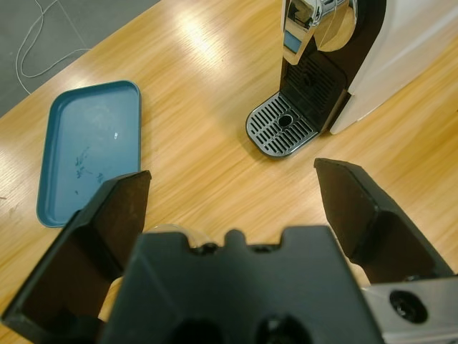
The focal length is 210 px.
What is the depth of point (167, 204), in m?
0.316
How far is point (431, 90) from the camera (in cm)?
30.0
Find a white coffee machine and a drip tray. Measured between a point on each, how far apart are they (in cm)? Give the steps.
White coffee machine: at (353, 51), depth: about 16.5 cm
Drip tray: at (277, 128), depth: about 29.3 cm
Offset in the image plane: about 4.3 cm
Depth offset = 29.3 - 16.5 = 12.8 cm
Straight-line distance = sqrt(offset in the image plane^2 + depth offset^2) = sqrt(4.3^2 + 12.8^2) = 13.5 cm
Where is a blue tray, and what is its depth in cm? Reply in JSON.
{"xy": [94, 122], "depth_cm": 36.3}
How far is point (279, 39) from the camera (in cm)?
35.4
